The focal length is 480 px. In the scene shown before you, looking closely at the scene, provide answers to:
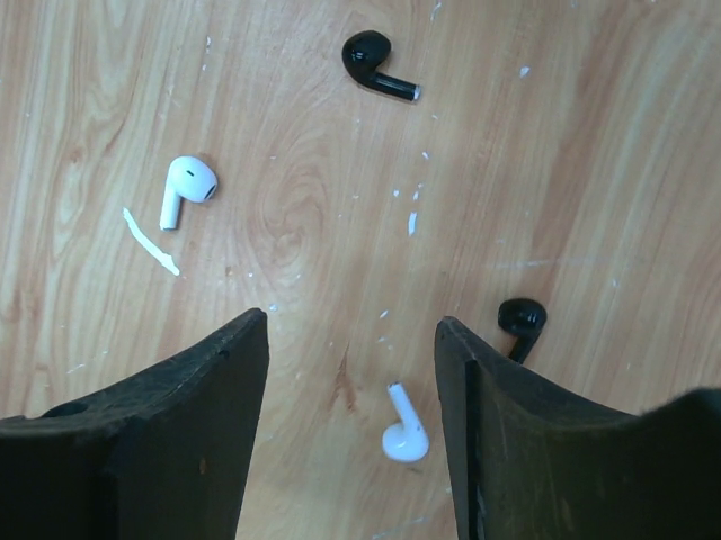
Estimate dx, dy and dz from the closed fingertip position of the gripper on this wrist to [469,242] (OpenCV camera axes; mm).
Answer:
(46, -28, 41)

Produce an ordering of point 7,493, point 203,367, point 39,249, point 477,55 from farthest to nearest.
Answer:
1. point 39,249
2. point 477,55
3. point 203,367
4. point 7,493

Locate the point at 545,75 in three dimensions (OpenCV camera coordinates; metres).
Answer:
(0.070, -0.073, 0.178)

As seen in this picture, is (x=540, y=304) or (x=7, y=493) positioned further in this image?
(x=540, y=304)

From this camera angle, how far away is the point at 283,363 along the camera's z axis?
204mm

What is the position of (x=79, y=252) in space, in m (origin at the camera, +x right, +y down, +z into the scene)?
(-0.117, -0.007, 0.202)

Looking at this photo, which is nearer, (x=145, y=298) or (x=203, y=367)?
(x=203, y=367)

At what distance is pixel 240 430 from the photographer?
11.6 cm

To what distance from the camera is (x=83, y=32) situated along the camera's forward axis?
7.37 inches

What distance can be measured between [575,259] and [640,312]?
35mm

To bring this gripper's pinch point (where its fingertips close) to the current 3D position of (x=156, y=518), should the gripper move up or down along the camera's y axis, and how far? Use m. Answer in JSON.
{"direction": "down", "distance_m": 0.020}

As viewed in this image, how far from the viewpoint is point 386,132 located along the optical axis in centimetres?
18.6

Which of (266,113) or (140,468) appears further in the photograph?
(266,113)

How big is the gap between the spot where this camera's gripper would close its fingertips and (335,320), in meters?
0.050

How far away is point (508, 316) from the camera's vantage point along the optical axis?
187mm

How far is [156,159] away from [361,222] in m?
0.086

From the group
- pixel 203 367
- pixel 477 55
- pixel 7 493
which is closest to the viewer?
pixel 7 493

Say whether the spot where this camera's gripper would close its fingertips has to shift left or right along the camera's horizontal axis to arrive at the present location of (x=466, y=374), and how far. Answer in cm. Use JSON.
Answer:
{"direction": "right", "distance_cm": 2.5}

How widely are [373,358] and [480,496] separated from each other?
11.3cm

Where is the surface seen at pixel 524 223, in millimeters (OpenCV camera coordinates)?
(64, -18, 188)

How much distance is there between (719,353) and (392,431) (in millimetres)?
136

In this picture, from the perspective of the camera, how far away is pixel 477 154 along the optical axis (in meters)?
0.185

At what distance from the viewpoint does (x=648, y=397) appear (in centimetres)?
19.5

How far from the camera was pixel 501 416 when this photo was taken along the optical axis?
2.94 inches

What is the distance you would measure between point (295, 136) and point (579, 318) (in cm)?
13.4

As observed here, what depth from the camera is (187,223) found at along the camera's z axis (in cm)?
19.7

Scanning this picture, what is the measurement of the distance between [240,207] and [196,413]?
0.391ft
